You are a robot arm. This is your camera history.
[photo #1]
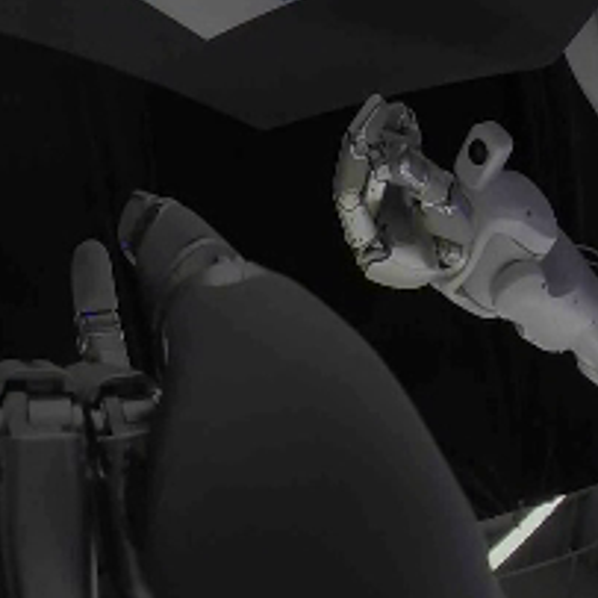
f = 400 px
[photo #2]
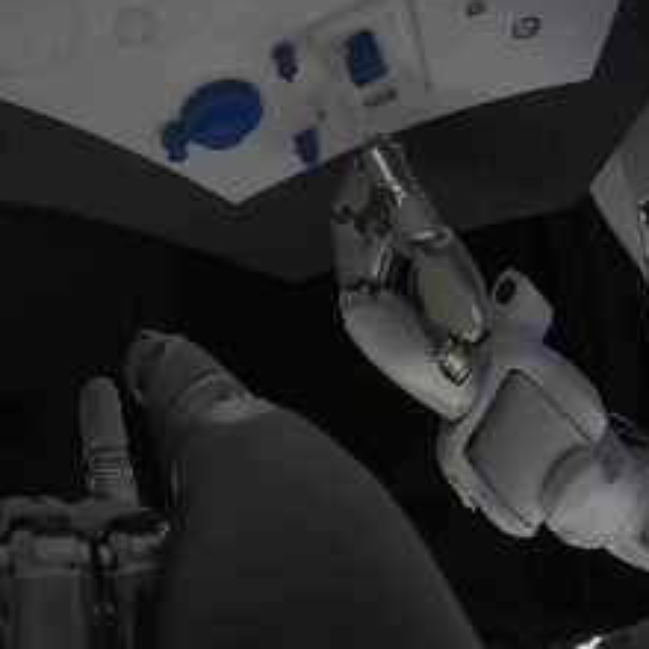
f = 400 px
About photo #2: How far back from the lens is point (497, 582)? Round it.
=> About 1.04 m
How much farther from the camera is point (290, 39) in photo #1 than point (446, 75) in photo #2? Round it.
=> 0.15 m
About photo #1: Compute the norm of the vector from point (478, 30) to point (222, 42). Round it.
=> About 0.36 m
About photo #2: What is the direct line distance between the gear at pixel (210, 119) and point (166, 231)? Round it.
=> About 0.24 m
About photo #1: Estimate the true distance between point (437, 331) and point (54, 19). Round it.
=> About 1.03 m
